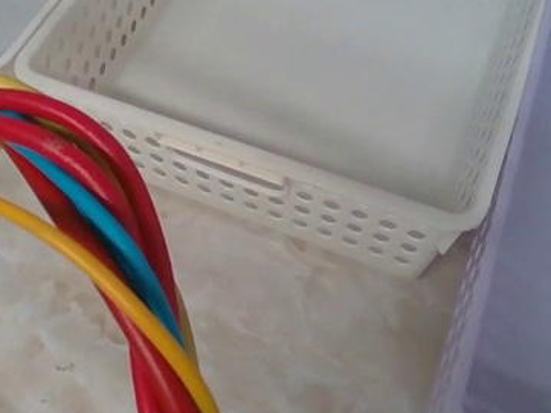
Query: Range to the surface at <498, 95>? A rough figure will do.
Result: Roughly 36 centimetres
Query: the surface at <147, 203> or the surface at <377, 116> nearer to camera
Result: The surface at <147, 203>
Query: How far into the scene is the surface at <509, 67>, counting from the camera? A rough figure will do.
Result: Roughly 37 centimetres
Query: From where this photo was taken, how far away is the surface at <484, 378>? A rough figure will do.
Result: Roughly 32 centimetres
Query: Is the gap between the camera and the surface at <38, 268> smaller than 20 centimetres? Answer yes or no.
Result: No
Query: How far is the surface at <341, 204> from me, looking through this camera? A rough figure will do.
Result: Roughly 31 centimetres
